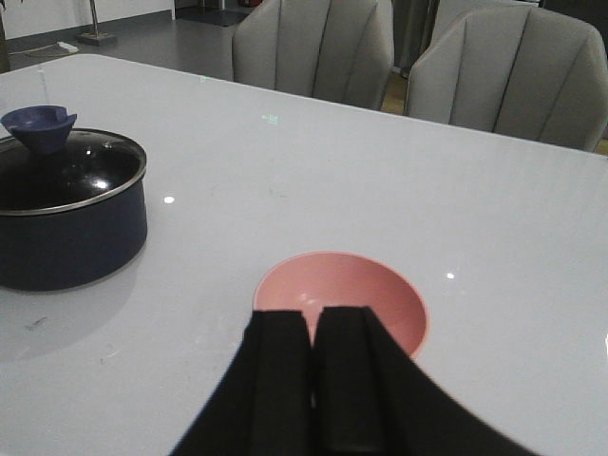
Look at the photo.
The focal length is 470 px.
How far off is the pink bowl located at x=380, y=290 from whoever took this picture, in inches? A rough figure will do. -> 16 inches
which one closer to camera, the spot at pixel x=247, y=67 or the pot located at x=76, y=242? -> the pot located at x=76, y=242
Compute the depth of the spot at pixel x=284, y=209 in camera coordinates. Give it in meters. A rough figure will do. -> 0.57 meters
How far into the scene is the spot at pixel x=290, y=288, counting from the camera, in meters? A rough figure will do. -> 0.40 meters
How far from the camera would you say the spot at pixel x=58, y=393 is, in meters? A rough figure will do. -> 0.34 meters
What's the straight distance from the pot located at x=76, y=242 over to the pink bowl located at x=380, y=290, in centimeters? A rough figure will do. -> 26 centimeters
